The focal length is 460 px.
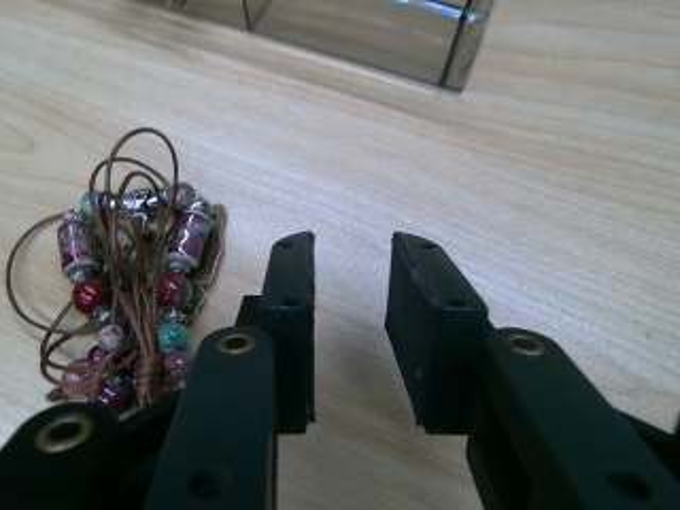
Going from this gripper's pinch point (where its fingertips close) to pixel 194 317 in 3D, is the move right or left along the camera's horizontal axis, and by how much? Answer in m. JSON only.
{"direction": "left", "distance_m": 0.042}

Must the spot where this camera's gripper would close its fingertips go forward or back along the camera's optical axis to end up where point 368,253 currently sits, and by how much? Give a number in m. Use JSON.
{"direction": "forward", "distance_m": 0.021}

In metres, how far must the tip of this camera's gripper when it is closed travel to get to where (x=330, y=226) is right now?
0.029

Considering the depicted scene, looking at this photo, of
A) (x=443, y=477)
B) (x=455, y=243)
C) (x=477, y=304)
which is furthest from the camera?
(x=455, y=243)

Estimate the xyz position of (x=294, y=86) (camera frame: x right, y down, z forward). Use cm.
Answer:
(-1.6, -5.8, 15.8)

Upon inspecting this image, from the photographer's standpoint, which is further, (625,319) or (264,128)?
(264,128)

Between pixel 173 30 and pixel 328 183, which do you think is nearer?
pixel 328 183

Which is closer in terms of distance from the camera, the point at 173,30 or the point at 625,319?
the point at 625,319

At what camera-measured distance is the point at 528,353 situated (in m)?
0.070

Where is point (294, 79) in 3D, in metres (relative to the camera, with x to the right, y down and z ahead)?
(-0.016, -0.061, 0.159)

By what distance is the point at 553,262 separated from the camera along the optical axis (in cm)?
13.4

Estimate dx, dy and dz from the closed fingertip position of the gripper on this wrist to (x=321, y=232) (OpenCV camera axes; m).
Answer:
(-0.008, -0.013, 0.023)

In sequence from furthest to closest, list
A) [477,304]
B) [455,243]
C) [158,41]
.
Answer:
[158,41] → [455,243] → [477,304]

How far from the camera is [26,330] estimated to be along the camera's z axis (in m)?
0.121

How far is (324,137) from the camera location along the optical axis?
5.88 inches

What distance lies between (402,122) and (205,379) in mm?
115

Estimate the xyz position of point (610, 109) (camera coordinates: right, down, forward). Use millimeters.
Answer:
(89, -48, 157)

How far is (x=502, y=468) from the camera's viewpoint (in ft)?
0.218

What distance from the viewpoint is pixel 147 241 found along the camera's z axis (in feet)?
0.416

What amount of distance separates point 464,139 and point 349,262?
57mm

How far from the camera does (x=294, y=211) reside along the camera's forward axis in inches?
5.44

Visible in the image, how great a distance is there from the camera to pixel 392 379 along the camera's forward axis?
12.0 centimetres

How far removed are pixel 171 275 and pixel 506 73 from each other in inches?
5.10

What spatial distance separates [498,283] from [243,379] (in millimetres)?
90

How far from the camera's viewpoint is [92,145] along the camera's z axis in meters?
0.146

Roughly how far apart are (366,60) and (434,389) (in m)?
0.124
